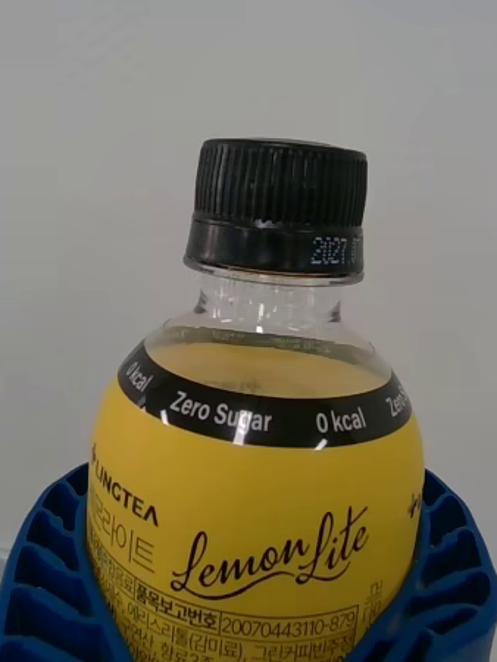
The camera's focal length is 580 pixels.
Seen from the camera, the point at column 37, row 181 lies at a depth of 13 inches.
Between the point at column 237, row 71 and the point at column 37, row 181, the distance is 5 inches.
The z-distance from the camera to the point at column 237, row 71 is 12 inches.
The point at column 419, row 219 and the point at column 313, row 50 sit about 4 inches from each other.
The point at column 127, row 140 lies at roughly 12 inches from the camera.
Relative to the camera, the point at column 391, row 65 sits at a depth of 12 inches.
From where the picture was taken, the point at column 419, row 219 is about 12 inches away.
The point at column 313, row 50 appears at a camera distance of 12 inches.
